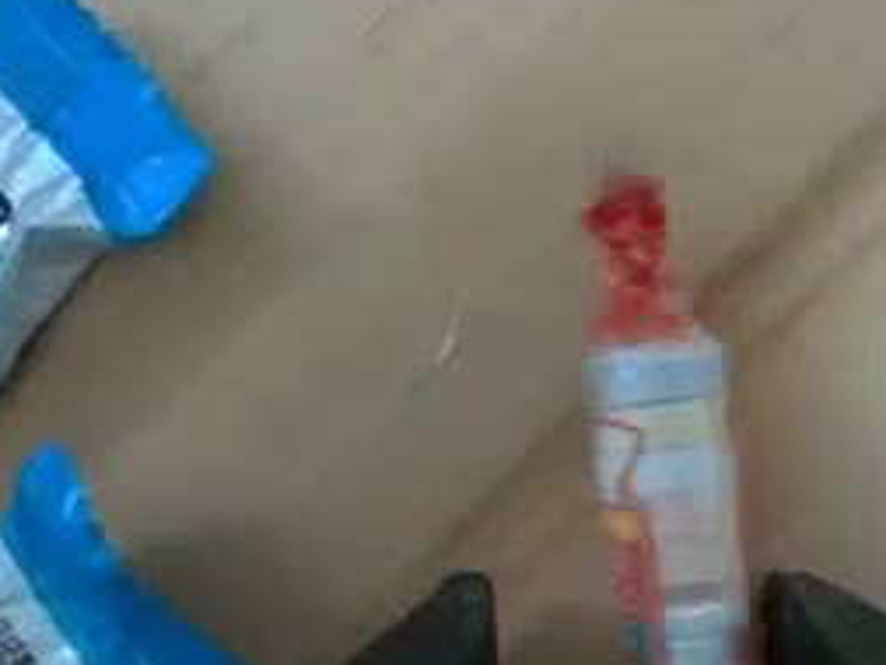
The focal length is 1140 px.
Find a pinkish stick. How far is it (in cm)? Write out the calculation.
Pixel: (670, 572)
Edge pixels: (629, 619), (747, 604)
Apparent span = sqrt((747 - 629)^2 + (619 - 604)^2) = 119 px
Physical span: about 1.0 cm
Depth = focal length * physical span / apparent span = 1140 * 1.0 / 119 = 9.6 cm
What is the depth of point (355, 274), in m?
0.12
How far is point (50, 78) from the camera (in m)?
0.11
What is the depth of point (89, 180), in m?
0.11
